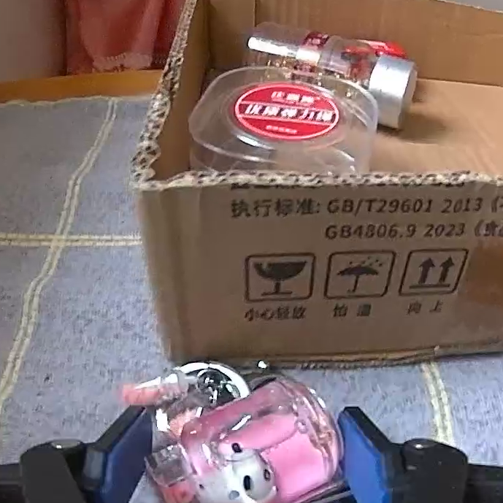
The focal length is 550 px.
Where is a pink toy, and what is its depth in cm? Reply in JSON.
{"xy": [253, 456], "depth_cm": 13.2}
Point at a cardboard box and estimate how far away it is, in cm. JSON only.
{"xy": [436, 252], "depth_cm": 15.8}
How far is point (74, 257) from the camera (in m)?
0.235
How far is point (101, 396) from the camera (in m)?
0.184
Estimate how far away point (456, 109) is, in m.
0.325
